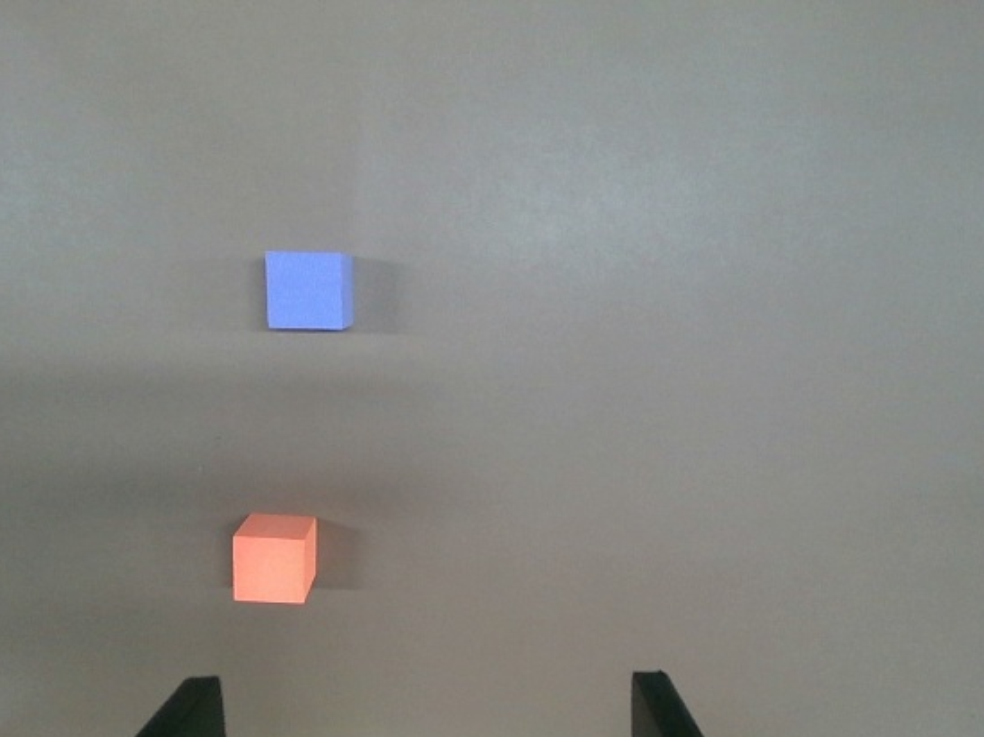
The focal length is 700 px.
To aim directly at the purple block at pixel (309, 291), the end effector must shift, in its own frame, up.
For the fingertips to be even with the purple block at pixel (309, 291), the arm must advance 40.7 centimetres.
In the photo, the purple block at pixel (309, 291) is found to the left of the gripper.
